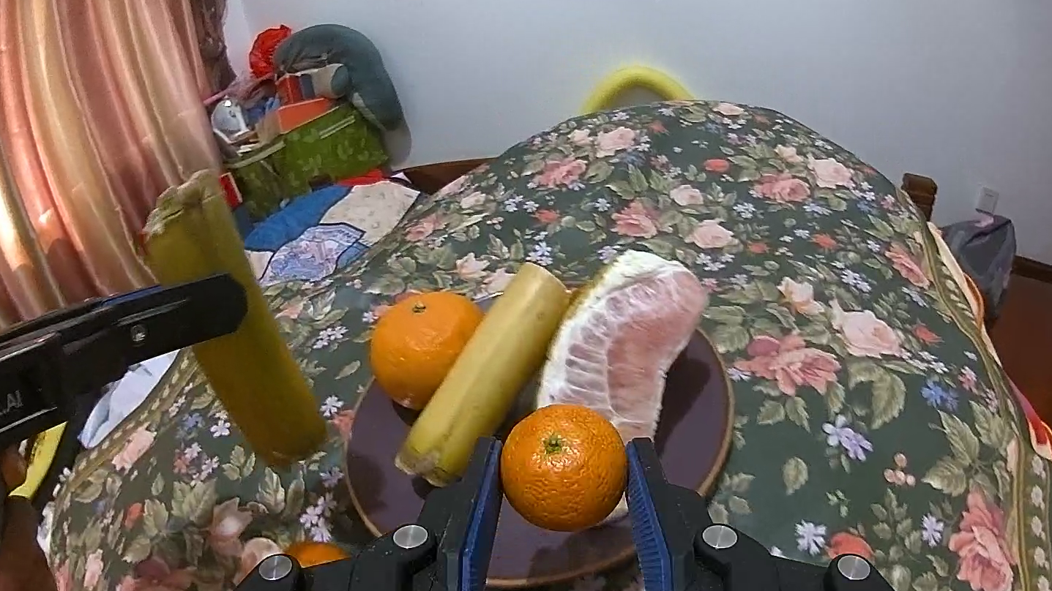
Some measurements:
- i wonder if the small orange at 562,463 is wider than 20mm
Return a boolean.
- true
- Which is the more faraway one, the small orange at 562,463 or the peeled pomelo segment?
- the peeled pomelo segment
- What depth does the camera see the plate at? (in millimeters)
- around 189mm
